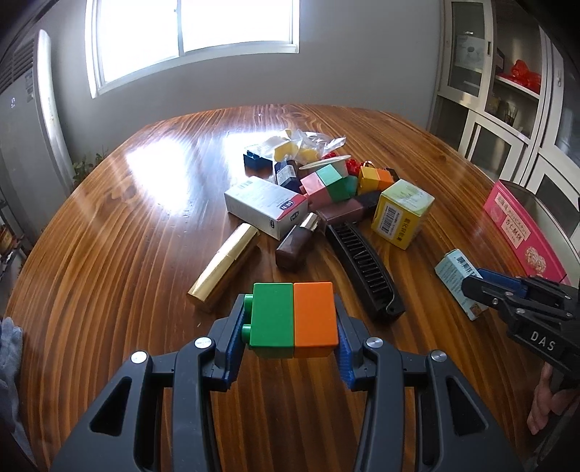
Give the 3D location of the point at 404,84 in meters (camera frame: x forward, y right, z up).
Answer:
(1.006, 0.758, 1.016)

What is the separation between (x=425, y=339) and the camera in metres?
0.136

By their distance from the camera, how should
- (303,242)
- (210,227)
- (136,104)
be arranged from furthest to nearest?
(136,104), (210,227), (303,242)

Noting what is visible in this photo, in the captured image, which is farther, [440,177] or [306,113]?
[306,113]

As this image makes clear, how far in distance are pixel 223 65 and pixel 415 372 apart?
1383 millimetres

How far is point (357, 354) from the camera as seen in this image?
70 mm

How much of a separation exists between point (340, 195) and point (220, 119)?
504 mm

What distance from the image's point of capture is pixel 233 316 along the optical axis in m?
0.094

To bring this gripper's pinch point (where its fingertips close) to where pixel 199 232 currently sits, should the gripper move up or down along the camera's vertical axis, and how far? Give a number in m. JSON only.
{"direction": "up", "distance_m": 0.045}

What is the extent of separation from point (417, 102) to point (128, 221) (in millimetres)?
1668

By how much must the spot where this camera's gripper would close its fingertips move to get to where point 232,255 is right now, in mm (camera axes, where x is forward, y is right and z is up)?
(42, -42, 24)

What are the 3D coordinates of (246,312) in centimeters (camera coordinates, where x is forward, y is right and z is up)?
(10.2, -1.9, -3.3)

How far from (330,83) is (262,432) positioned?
1.422 meters

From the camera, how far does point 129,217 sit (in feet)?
0.788

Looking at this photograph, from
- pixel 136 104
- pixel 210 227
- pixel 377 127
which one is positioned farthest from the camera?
pixel 136 104

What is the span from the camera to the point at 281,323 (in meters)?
0.090

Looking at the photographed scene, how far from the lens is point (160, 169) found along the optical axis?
33.2 cm

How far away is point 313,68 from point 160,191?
1.183m

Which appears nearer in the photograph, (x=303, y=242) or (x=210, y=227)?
(x=303, y=242)

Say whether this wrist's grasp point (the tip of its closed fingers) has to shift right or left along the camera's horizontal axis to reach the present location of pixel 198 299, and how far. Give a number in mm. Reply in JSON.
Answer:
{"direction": "left", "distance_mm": 62}

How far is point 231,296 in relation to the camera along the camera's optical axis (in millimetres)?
167

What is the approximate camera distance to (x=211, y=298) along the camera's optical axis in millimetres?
152

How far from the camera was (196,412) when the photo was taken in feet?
0.142

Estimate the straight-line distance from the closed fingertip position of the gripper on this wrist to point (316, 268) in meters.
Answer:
0.063

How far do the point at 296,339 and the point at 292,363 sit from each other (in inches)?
2.41

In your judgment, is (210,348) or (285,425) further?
(285,425)

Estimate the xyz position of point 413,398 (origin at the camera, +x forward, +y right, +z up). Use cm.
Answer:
(10.5, 8.6, -10.5)
